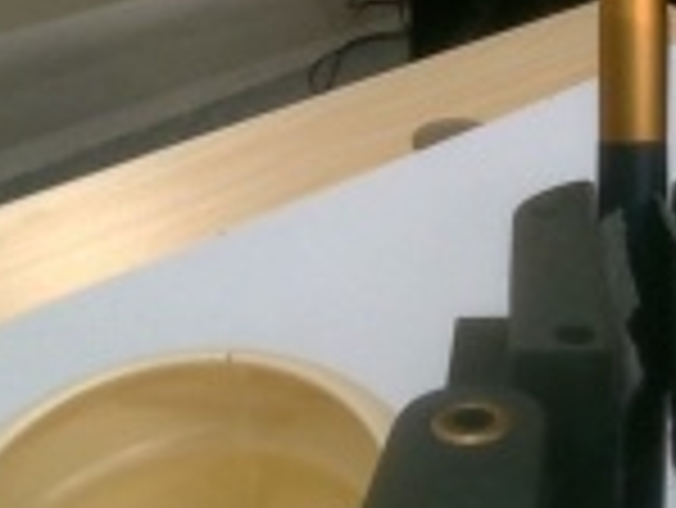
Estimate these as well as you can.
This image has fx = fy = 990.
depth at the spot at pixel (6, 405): 35.2 cm
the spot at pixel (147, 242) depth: 45.6 cm
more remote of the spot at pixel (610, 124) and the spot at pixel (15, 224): the spot at pixel (15, 224)
